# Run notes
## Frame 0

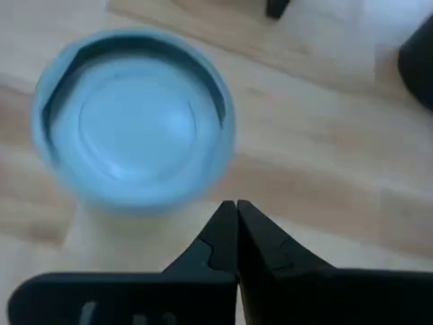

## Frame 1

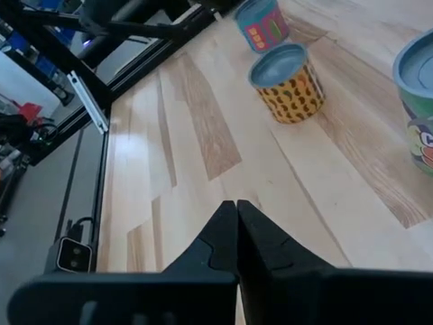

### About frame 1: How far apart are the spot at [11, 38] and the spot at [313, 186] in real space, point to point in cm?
470.5

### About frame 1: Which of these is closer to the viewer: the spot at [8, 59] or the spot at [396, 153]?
spot at [396, 153]

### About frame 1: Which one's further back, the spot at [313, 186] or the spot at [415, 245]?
spot at [313, 186]

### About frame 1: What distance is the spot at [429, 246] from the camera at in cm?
19.2

